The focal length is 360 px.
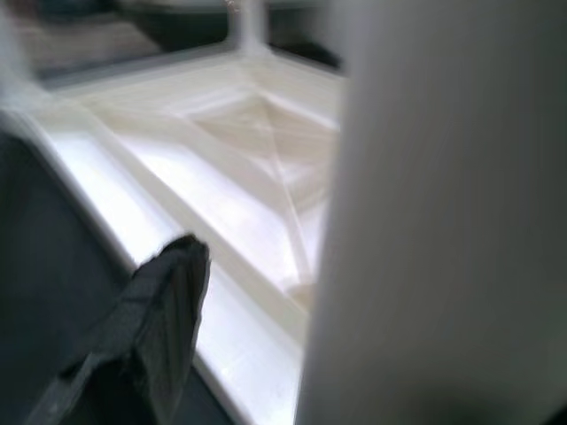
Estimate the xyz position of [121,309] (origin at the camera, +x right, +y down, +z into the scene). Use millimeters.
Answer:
(-31, 19, 67)

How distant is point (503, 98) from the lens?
3.8cm

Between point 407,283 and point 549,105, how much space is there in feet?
0.087

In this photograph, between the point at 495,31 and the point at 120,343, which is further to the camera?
the point at 120,343

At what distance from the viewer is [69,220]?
229 millimetres

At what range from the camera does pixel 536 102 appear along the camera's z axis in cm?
3.7

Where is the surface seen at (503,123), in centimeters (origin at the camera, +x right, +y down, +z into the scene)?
(2.4, -0.9, 3.9)

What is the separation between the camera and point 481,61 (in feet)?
0.125

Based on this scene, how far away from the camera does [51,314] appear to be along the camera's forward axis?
18.1 cm

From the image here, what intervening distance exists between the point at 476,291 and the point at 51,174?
0.293 meters

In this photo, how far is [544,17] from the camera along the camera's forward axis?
0.120 feet

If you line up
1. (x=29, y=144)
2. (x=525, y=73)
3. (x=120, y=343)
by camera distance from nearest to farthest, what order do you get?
(x=525, y=73), (x=120, y=343), (x=29, y=144)

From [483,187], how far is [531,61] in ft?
0.044

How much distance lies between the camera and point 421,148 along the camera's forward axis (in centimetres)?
4.4

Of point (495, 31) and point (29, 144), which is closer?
point (495, 31)

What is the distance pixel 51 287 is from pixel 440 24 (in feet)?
0.721

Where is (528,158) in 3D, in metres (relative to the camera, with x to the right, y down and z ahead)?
(0.026, -0.005, 0.038)

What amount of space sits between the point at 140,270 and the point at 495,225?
0.070 m

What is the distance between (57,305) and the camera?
185 millimetres

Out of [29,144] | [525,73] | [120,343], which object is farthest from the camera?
[29,144]

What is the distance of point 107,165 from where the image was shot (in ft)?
0.828

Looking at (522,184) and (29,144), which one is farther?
(29,144)
